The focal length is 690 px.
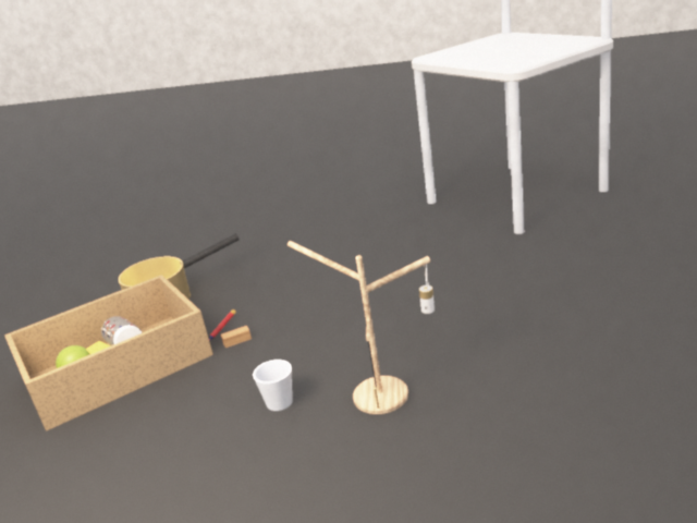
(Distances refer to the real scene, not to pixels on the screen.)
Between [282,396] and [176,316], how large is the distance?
49.3 cm

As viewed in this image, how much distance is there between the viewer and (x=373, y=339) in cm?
131.7

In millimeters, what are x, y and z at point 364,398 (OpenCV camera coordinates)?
(31, 271, 1367)

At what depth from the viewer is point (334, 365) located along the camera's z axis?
1508 millimetres

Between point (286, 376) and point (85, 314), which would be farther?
point (85, 314)

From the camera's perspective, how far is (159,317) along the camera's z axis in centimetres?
179.3

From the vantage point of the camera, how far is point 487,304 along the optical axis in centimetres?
163.7

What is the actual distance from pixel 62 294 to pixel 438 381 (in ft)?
3.975

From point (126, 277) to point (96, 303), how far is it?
0.215 meters

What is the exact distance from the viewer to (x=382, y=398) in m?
1.358

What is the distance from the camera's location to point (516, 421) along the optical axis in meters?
1.261

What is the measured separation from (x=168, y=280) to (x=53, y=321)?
0.293 metres

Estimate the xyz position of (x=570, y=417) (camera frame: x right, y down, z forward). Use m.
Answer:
(0.404, 0.285, 1.247)

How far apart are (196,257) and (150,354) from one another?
42.2 cm

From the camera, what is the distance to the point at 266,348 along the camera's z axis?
1.613 metres

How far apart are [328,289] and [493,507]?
2.782ft

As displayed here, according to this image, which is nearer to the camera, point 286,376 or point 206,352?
point 286,376

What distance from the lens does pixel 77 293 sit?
2030mm

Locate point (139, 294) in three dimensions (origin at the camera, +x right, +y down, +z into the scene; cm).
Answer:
(-52.3, 8.3, 174.5)

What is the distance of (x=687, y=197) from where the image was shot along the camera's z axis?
199.7 cm
